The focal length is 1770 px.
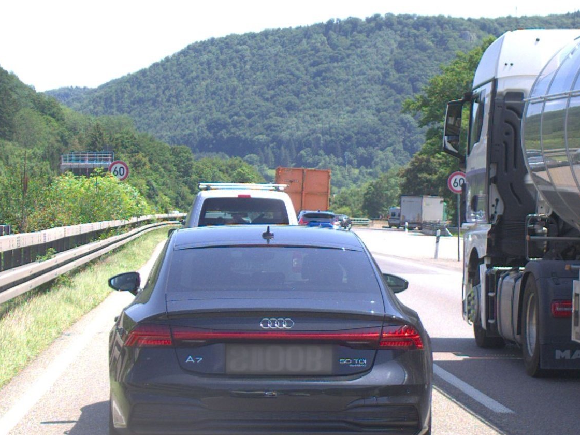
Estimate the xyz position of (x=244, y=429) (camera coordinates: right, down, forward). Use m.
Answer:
(-0.24, 1.09, 9.17)

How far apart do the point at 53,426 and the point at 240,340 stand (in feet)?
11.2

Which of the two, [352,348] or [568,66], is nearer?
[352,348]

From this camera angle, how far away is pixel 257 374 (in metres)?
9.24

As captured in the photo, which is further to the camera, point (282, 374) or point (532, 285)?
point (532, 285)

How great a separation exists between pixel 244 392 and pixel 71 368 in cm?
780

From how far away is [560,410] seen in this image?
45.4 feet

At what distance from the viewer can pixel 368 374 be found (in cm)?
934

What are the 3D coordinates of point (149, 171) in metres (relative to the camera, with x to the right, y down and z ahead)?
(-4.87, -1.57, 61.45)

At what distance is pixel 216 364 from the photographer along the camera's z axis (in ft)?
30.8

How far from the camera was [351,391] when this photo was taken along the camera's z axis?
9.28 m

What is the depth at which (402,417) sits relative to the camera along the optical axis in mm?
9272

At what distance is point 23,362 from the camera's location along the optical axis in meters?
16.2

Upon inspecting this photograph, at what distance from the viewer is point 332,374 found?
926 cm

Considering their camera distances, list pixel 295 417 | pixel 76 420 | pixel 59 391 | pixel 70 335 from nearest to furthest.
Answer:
1. pixel 295 417
2. pixel 76 420
3. pixel 59 391
4. pixel 70 335

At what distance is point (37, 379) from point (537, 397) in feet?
14.4

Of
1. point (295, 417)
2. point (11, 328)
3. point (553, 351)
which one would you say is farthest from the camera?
point (11, 328)

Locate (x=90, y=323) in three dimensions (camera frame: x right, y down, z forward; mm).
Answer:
(-2572, 1359, 22803)

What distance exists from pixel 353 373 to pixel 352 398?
15 centimetres

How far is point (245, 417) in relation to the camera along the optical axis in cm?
916

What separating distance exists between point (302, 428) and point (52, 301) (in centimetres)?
1472

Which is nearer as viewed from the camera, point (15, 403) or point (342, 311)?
point (342, 311)

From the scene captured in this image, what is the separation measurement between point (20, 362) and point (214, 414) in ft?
24.0
